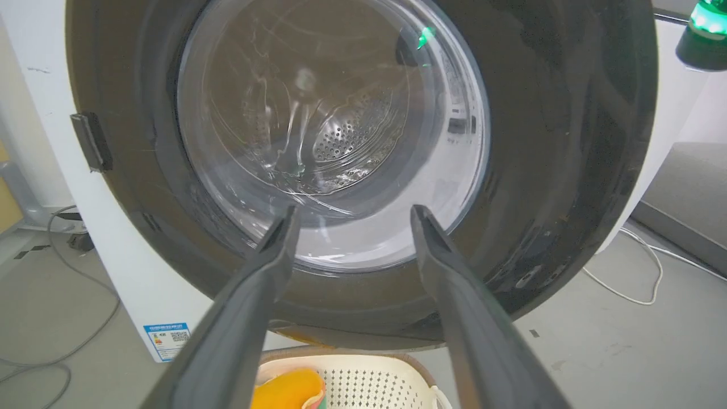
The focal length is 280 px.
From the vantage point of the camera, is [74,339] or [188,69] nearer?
[188,69]

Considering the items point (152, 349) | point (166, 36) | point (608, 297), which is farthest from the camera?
point (608, 297)

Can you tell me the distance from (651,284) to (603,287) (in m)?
0.179

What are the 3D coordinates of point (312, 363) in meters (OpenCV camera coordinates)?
(-0.075, 0.263, 0.432)

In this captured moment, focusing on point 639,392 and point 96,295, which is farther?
point 96,295

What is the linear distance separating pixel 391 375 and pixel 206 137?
44.9 cm

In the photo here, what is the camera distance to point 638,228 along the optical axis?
1033mm

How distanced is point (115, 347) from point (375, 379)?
1.793 ft

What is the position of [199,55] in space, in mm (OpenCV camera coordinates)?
(-174, -153, 293)

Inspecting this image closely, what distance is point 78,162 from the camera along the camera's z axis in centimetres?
30.6

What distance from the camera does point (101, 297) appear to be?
25.71 inches

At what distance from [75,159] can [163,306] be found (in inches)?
10.13

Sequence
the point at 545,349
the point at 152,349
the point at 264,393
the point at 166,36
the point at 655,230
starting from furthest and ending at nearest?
the point at 655,230 > the point at 545,349 > the point at 152,349 > the point at 264,393 > the point at 166,36

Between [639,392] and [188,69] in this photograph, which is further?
[639,392]

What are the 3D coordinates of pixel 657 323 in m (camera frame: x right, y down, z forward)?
(0.799, 0.339, 0.688)

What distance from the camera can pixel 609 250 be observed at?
36.87 inches

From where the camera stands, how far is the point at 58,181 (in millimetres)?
788

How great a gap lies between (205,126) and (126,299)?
317mm

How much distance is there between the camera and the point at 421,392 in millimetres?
408

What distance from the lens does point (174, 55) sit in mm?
276

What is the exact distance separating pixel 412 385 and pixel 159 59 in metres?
0.539

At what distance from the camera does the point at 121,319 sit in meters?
0.611

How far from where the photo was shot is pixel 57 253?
2.485 ft
